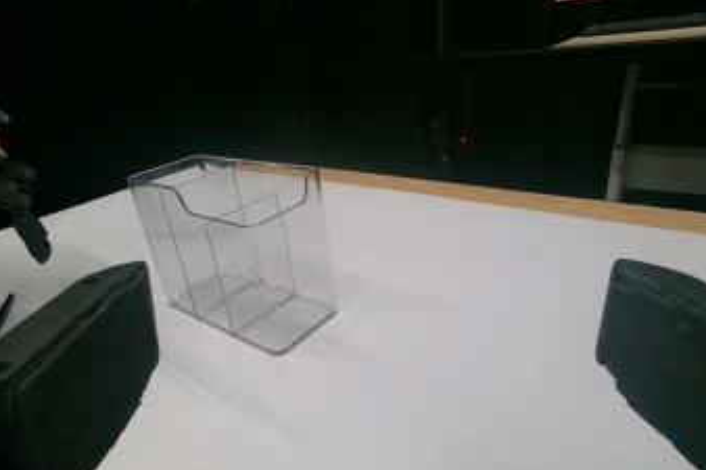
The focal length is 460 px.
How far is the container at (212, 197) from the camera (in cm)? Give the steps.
Actual span ≈ 13.2 cm
Edges: (220, 158), (246, 340)
Apparent span = √((246 - 220)² + (340 - 158)²) = 184 px
Distance = focal length × actual span / apparent span = 460 × 13.2 / 184 = 33.0 cm
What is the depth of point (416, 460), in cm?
20.1
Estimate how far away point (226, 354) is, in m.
0.287
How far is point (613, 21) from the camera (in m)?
1.544
